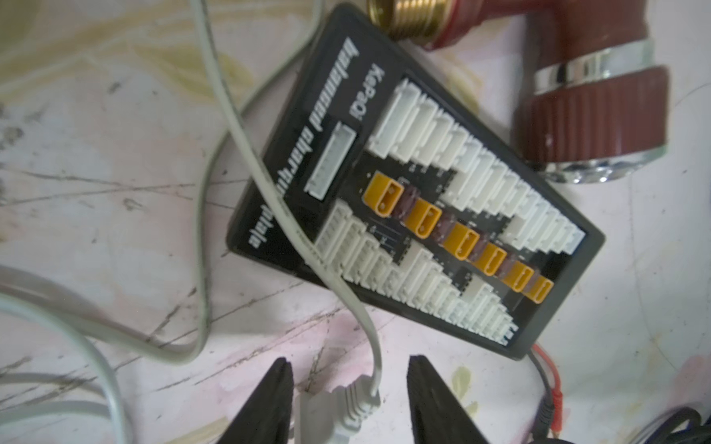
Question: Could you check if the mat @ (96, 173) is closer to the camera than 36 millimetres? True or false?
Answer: False.

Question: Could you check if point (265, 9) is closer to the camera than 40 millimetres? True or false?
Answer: False.

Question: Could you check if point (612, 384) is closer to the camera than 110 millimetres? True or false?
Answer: False.

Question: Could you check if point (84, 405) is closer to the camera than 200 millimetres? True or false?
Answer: True.

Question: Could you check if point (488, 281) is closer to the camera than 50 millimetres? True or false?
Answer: False.

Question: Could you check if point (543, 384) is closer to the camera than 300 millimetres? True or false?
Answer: True.

